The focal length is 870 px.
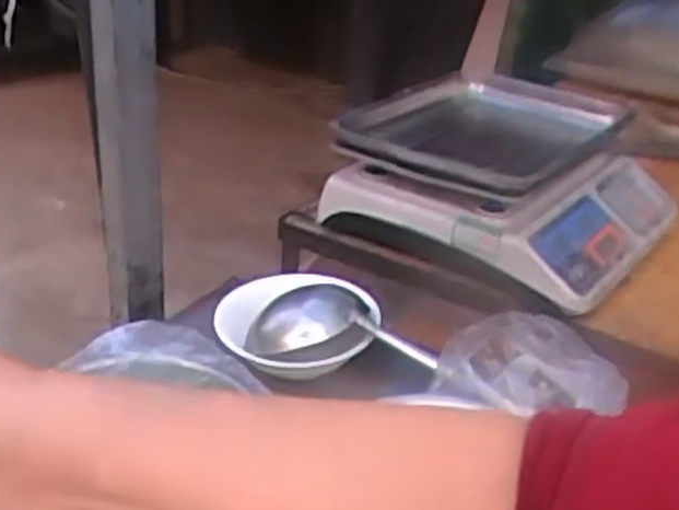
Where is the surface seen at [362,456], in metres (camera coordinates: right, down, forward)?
(0.009, 0.075, 0.321)

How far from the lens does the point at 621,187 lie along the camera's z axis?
103.8cm

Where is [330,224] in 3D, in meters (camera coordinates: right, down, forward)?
(-0.010, -0.034, 0.996)

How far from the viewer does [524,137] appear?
1.054m

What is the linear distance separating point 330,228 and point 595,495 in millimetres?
708

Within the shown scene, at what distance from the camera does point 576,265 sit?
2.922 ft

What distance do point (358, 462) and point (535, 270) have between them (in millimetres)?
583

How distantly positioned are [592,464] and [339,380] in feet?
1.725

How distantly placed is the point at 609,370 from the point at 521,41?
4.803 ft

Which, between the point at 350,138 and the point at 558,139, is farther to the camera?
the point at 558,139

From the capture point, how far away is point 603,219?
0.968m

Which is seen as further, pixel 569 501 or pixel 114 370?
pixel 114 370

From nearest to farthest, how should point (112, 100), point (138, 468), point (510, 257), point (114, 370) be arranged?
point (138, 468) < point (114, 370) < point (510, 257) < point (112, 100)

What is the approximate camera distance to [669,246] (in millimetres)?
1015

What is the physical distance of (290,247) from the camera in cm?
101.9

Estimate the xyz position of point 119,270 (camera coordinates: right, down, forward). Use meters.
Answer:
(-0.269, 0.019, 1.074)

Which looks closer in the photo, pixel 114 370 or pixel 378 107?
pixel 114 370

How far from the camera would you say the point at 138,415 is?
0.292m

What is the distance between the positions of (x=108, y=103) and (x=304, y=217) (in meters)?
0.255

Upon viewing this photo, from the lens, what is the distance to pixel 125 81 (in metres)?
1.001

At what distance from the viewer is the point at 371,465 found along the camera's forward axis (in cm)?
32.0

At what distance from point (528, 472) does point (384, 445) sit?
58 mm

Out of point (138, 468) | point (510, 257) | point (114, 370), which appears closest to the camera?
point (138, 468)
